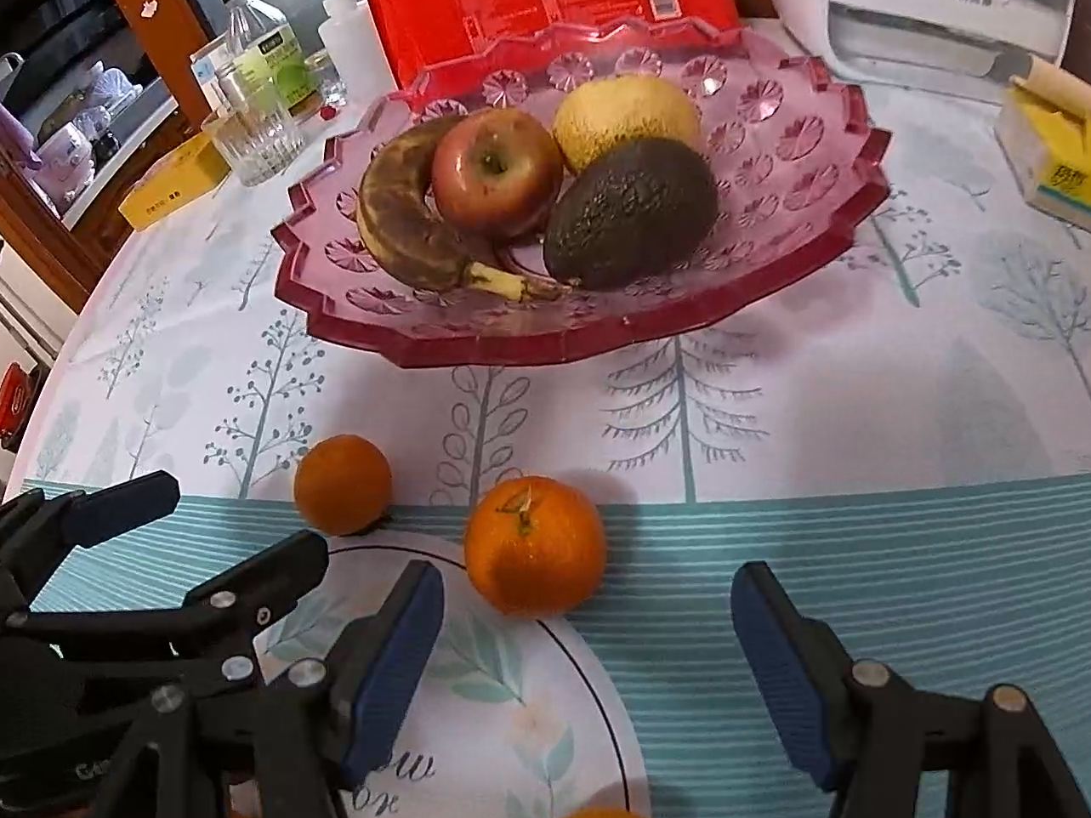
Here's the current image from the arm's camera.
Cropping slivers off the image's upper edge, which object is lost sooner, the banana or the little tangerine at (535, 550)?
the banana
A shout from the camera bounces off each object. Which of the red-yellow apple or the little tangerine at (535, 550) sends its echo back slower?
the red-yellow apple
